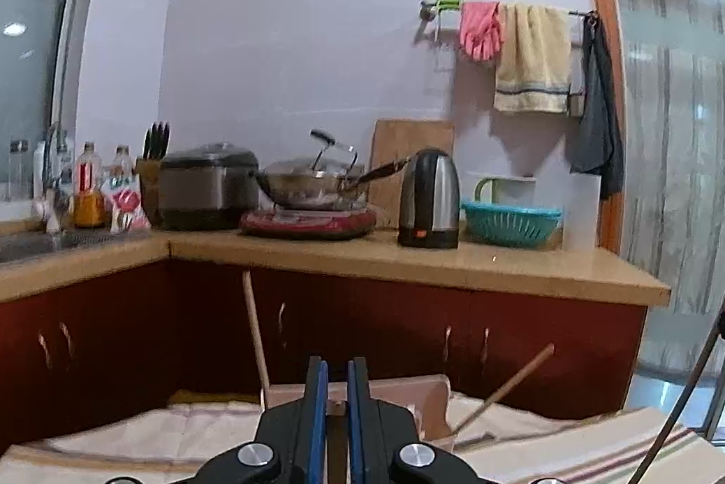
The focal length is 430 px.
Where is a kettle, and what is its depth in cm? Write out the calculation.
Pixel: (429, 187)
Edges: (400, 196), (459, 199)
Apparent size = sqrt((459 - 400)**2 + (199 - 196)**2) = 59 px
Actual size ~ 13.8 cm
Depth = focal length * actual size / apparent size = 430 * 13.8 / 59 = 100.6 cm
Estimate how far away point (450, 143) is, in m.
1.267
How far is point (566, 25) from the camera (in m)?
1.024
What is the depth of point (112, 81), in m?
1.364
